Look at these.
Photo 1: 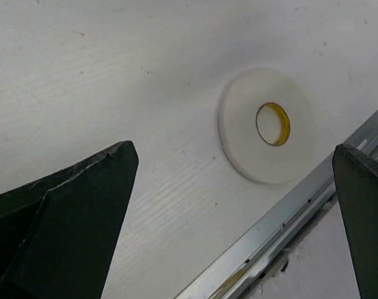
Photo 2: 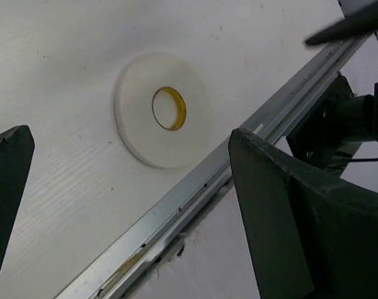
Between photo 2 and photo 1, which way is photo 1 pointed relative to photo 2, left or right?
left
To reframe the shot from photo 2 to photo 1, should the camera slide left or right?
left
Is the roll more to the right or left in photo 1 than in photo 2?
right
